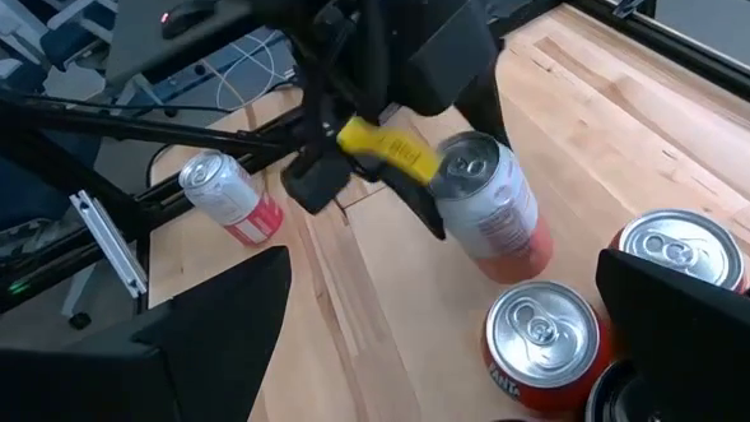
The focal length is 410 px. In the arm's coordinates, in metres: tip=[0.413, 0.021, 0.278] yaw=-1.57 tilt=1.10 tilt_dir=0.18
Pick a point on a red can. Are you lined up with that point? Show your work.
Red can: pixel (548, 339)
Spot straight below the gripper: (518, 387)
Gap right in the image: about 0.017 m
Gap up in the image: about 0.021 m
Image right, in the arm's axes = (cos(yaw), sin(yaw)) = (cos(-1.57), sin(-1.57)) = (0.001, -1.000)
Image up, in the arm's axes = (-sin(yaw), cos(yaw)) = (1.000, 0.001)
Move = gap right * image right + gap up * image up = 0.017 * (0.001, -1.000) + 0.021 * (1.000, 0.001) = (0.021, -0.017) m
Target = tip + move = (0.413, 0.021) + (0.021, -0.017) = (0.434, 0.004) m
Distance to move = sqrt(0.021^2 + (-0.017)^2) = 0.027 m
Lined up (within 0.02 m)? 0.027 >= 0.02, so no
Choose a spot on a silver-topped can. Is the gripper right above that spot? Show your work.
Silver-topped can: pixel (675, 237)
Spot straight below the gripper: (518, 387)
Gap right in the image: about 0.091 m
Gap up in the image: about 0.066 m
Image right, in the arm's axes = (cos(yaw), sin(yaw)) = (cos(-1.57), sin(-1.57)) = (0.001, -1.000)
Image up, in the arm's axes = (-sin(yaw), cos(yaw)) = (1.000, 0.001)
Move = gap right * image right + gap up * image up = 0.091 * (0.001, -1.000) + 0.066 * (1.000, 0.001) = (0.066, -0.091) m
Target = tip + move = (0.413, 0.021) + (0.066, -0.091) = (0.479, -0.070) m
Distance to move = sqrt(0.066^2 + (-0.091)^2) = 0.112 m
Lined up (within 0.02 m)? 0.112 >= 0.02, so no
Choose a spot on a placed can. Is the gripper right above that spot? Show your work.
Placed can: pixel (213, 179)
Spot straight below the gripper: (518, 387)
Gap right in the image: about -0.292 m
Gap up in the image: about 0.240 m
Image right, in the arm's axes = (cos(yaw), sin(yaw)) = (cos(-1.57), sin(-1.57)) = (0.001, -1.000)
Image up, in the arm's axes = (-sin(yaw), cos(yaw)) = (1.000, 0.001)
Move = gap right * image right + gap up * image up = -0.292 * (0.001, -1.000) + 0.240 * (1.000, 0.001) = (0.240, 0.292) m
Target = tip + move = (0.413, 0.021) + (0.240, 0.292) = (0.653, 0.313) m
Distance to move = sqrt(0.240^2 + 0.292^2) = 0.378 m
Lined up (within 0.02 m)? 0.378 >= 0.02, so no
